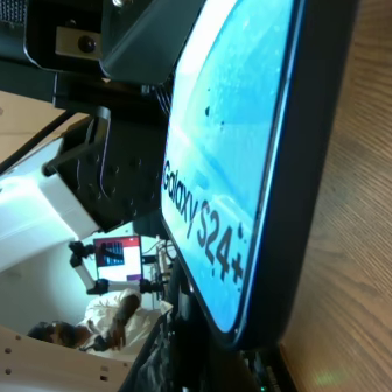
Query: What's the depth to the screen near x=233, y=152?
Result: about 6.0 cm
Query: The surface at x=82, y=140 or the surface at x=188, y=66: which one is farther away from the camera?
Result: the surface at x=82, y=140
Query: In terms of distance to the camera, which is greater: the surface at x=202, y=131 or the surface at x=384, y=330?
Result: the surface at x=384, y=330
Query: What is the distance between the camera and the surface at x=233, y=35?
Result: about 6.5 cm
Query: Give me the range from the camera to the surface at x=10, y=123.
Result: about 81.0 cm
